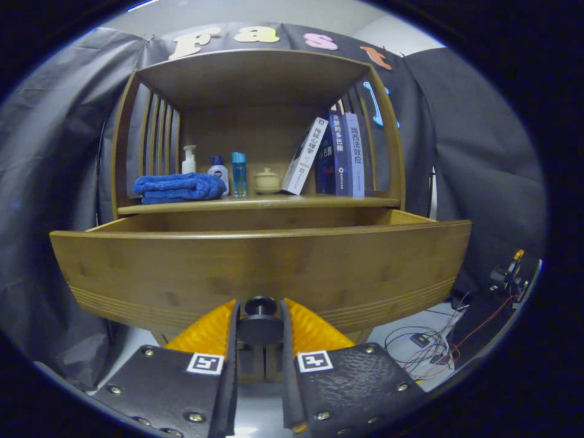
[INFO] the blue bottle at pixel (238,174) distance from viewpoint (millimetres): 546
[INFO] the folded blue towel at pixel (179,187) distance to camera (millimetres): 326
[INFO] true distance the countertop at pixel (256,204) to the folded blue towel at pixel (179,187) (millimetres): 162
